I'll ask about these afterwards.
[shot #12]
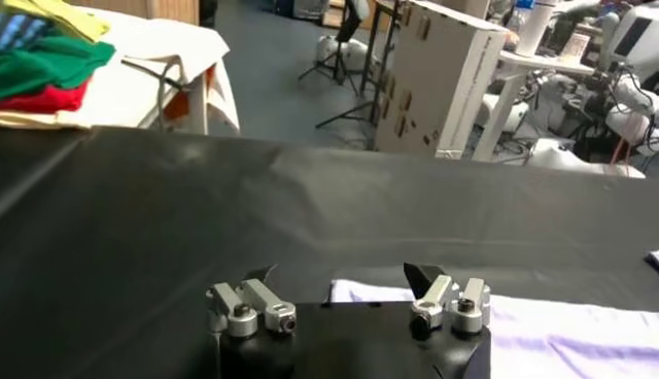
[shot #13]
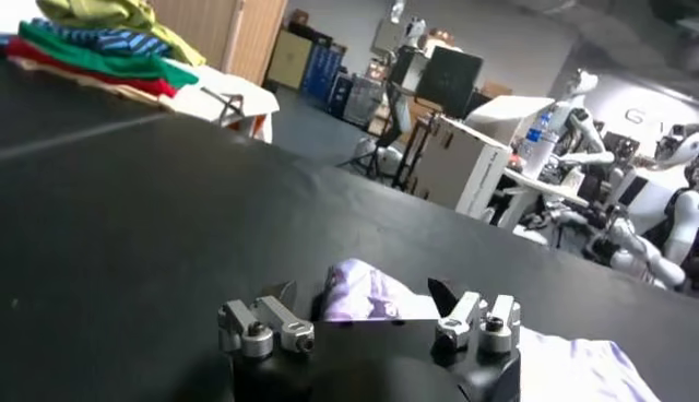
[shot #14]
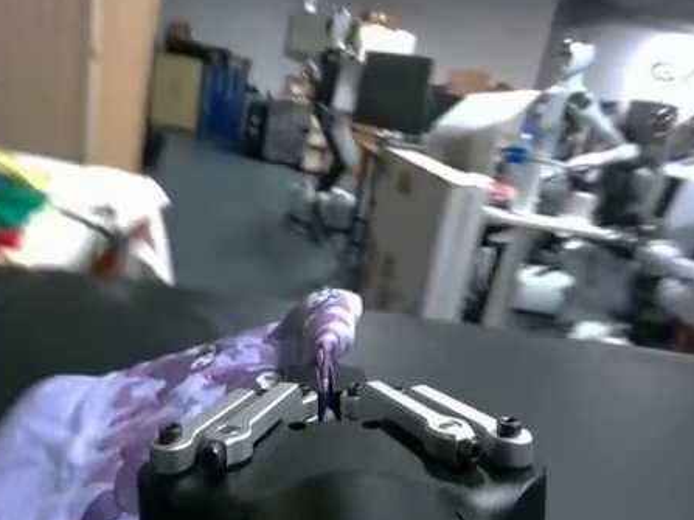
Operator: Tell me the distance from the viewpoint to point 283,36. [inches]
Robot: 265.0
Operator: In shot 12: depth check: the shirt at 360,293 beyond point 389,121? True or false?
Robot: false
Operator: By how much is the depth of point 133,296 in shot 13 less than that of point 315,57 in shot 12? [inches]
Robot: 140.1
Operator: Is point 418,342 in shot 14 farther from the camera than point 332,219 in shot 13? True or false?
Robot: true
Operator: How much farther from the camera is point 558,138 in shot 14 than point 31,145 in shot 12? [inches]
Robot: 100.7
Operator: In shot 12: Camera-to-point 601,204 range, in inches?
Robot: 16.2
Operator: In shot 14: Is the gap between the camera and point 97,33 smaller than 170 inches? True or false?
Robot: true
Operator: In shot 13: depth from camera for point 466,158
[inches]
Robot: 54.6
